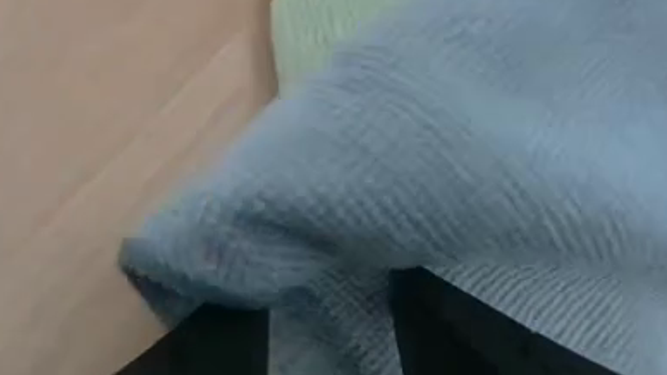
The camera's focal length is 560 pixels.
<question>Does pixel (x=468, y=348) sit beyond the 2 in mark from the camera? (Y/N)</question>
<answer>Y</answer>
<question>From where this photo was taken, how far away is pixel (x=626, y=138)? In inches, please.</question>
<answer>5.3 in</answer>
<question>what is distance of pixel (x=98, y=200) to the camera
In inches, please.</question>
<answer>4.4 in</answer>
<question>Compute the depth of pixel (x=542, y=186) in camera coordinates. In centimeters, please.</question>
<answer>11.1 cm</answer>
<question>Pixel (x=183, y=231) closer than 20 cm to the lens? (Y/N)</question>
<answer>Y</answer>
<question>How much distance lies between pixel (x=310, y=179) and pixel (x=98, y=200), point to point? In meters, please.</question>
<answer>0.049 m</answer>
